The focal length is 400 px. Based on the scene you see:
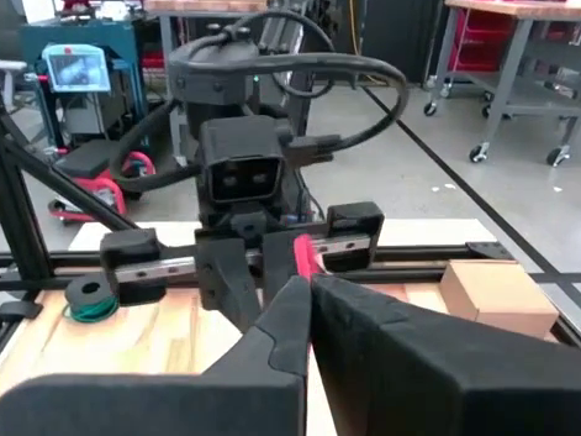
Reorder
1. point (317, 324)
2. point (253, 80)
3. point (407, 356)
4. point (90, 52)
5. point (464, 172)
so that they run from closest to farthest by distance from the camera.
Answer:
point (407, 356) < point (317, 324) < point (253, 80) < point (90, 52) < point (464, 172)

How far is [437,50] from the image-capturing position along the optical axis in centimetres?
446.6

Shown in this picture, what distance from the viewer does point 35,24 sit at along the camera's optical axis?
194.4 centimetres

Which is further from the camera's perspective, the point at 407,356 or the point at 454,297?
the point at 454,297

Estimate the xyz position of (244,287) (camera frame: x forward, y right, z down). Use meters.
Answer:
(0.231, -0.027, 0.040)

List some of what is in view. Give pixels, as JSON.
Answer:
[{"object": "red band", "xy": [304, 258]}]

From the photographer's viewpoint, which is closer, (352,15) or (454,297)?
(454,297)

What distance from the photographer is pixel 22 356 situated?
0.472 m

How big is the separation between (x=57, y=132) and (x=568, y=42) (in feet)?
12.630

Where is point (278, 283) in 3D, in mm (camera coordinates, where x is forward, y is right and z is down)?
(237, -8, 39)

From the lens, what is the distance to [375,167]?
280.2 centimetres

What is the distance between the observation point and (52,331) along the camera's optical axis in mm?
509

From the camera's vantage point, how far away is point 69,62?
197.0 cm

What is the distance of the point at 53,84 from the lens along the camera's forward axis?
2.021 meters

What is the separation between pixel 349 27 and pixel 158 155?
2757 millimetres

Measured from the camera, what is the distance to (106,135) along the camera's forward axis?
2.276 m

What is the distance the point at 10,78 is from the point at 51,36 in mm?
571

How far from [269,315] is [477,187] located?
277.8 cm
